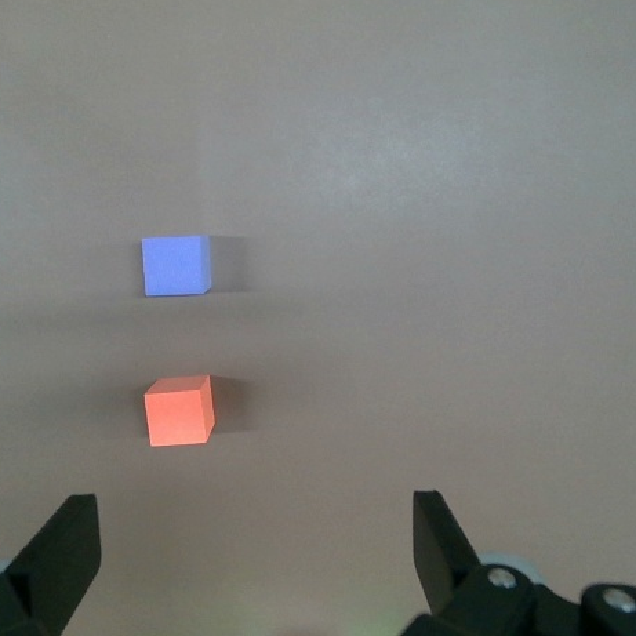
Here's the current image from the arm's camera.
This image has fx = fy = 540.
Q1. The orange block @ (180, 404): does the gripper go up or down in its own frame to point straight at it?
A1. Shift down.

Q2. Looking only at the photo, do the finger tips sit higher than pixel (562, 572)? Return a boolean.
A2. True.

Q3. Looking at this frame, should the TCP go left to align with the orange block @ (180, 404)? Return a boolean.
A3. true

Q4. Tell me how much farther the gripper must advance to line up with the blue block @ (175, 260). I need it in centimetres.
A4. Looks like 39.4 centimetres.

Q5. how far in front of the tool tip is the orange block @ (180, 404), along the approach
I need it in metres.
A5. Around 0.407 metres forward.

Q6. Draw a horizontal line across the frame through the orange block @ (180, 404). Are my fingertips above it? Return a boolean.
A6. False.

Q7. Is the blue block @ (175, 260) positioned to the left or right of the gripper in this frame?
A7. Left.

